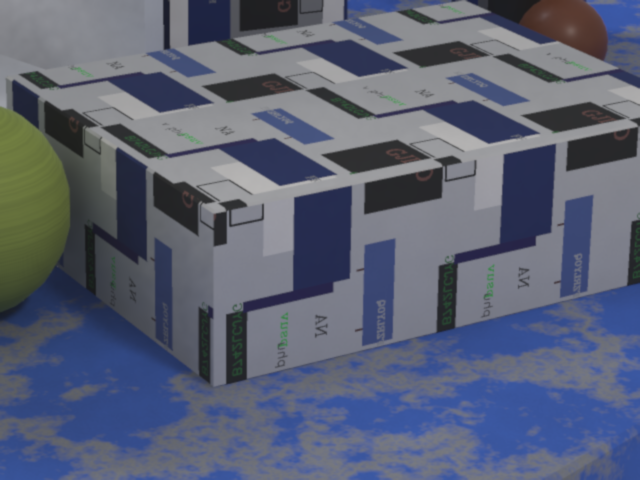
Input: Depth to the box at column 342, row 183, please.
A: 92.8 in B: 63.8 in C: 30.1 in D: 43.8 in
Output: C
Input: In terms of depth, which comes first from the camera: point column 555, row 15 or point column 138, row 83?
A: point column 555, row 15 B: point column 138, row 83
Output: B
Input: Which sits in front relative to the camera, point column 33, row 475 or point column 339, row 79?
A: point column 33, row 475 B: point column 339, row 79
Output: A
